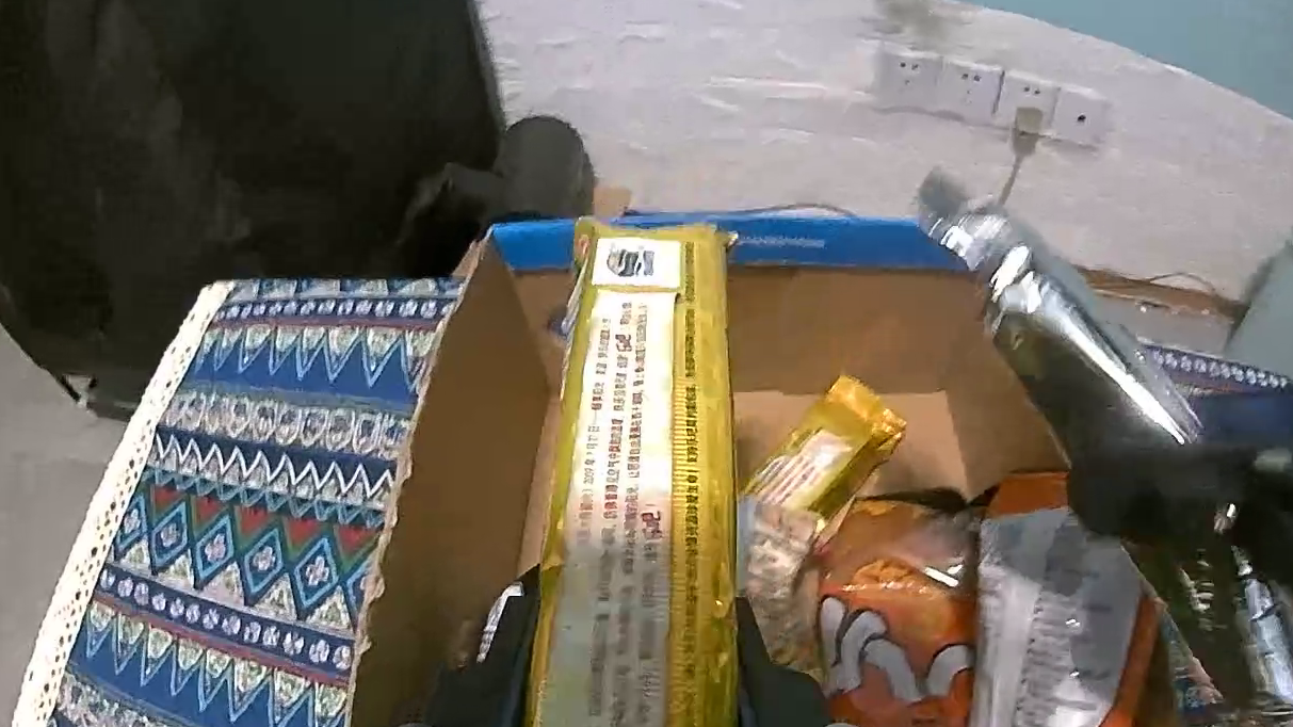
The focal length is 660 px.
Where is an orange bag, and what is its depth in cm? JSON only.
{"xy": [904, 645], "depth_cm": 19.3}
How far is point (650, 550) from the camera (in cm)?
9.8
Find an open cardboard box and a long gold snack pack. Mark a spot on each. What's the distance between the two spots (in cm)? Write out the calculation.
Open cardboard box: pixel (456, 474), depth ~ 23.0 cm
Long gold snack pack: pixel (637, 538), depth ~ 9.9 cm
Gap across the image ~ 6.2 cm
Depth gap = 23.0 - 9.9 = 13.1 cm
Distance = sqrt(gap across the image**2 + depth gap**2) = sqrt(6.2**2 + 13.1**2) = 14.5 cm
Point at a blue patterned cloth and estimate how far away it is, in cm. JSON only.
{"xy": [232, 517], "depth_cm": 32.6}
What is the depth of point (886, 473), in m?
0.301
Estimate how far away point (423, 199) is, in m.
0.687
